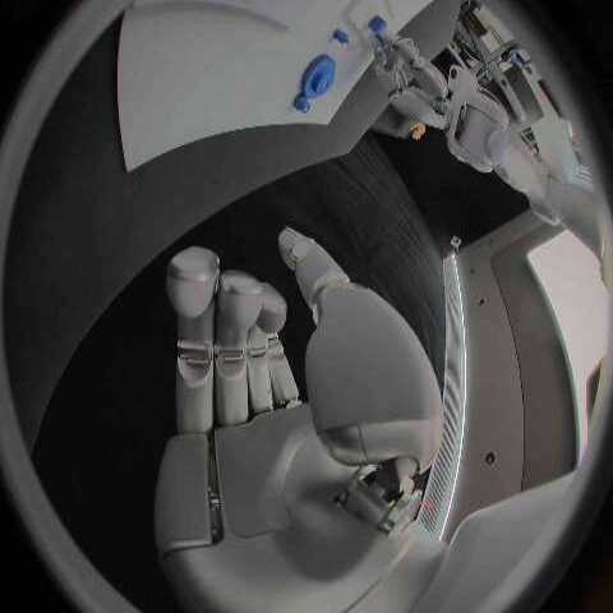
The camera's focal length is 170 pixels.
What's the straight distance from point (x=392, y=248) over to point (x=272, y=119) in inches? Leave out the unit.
59
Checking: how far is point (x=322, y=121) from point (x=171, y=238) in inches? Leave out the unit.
13
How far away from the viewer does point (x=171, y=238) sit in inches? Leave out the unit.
8
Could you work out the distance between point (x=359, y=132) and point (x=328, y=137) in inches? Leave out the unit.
10
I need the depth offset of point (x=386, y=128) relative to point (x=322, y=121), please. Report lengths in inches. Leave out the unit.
24
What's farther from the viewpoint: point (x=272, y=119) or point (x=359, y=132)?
point (x=359, y=132)
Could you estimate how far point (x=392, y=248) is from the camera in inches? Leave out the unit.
55
